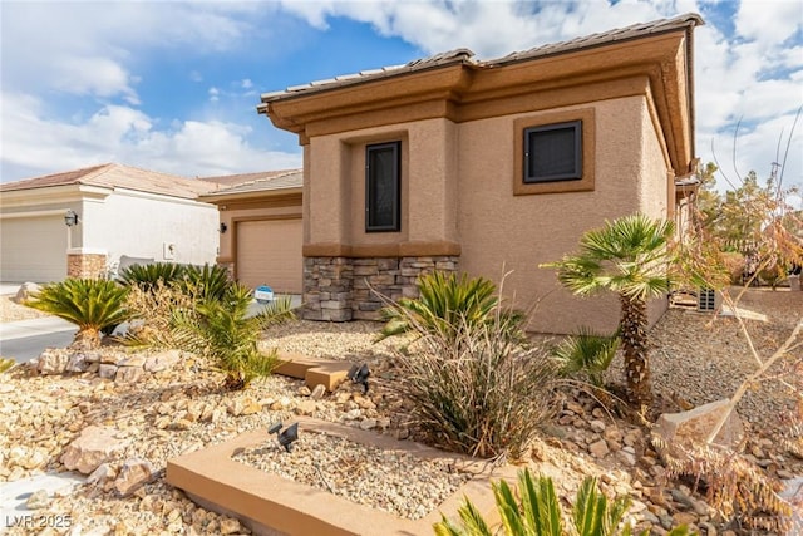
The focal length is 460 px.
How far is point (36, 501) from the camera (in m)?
3.756
